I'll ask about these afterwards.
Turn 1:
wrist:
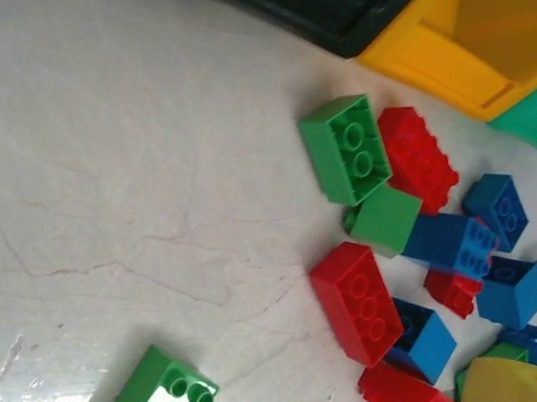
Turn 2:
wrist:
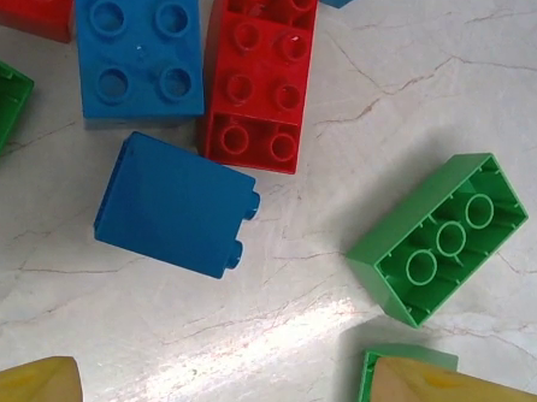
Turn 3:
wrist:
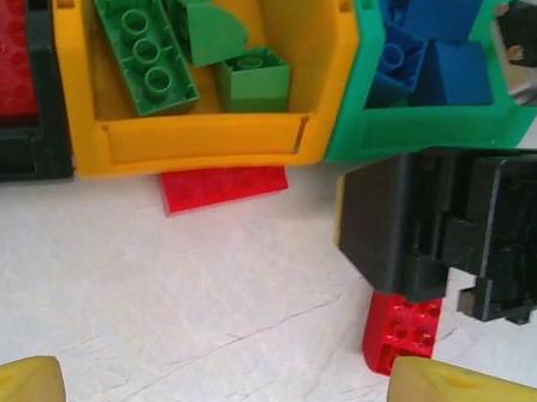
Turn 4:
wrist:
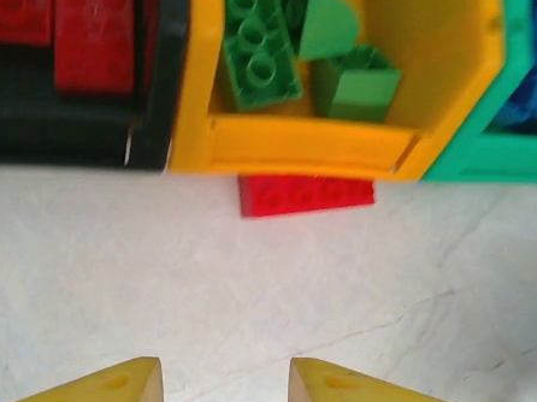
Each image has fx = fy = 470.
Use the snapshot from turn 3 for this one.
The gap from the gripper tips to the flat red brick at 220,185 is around 151 mm.
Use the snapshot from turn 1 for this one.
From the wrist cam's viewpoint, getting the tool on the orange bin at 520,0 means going up.
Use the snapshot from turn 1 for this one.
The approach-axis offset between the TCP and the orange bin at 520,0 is 230 mm.
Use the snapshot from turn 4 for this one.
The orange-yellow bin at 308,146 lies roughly 129 mm from the fingertips.
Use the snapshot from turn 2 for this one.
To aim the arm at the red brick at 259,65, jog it 11 mm to the right and 46 mm up.
